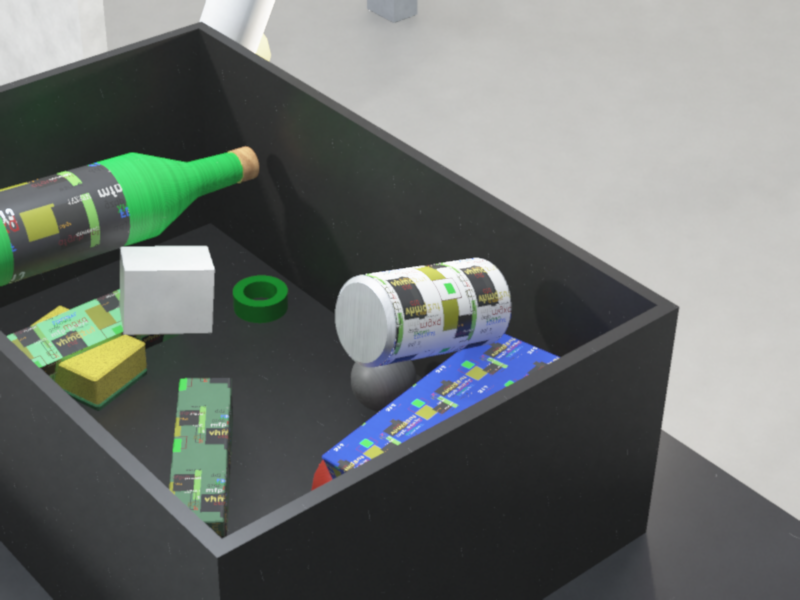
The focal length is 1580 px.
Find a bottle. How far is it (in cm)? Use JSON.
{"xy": [104, 207], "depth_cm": 132.5}
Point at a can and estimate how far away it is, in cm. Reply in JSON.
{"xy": [422, 311], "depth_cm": 111.3}
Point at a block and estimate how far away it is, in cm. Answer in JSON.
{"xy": [166, 290], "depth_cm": 134.4}
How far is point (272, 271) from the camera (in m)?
1.538
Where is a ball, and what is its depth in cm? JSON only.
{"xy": [382, 383], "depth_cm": 132.8}
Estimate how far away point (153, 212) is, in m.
1.356
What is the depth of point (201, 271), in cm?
134.4
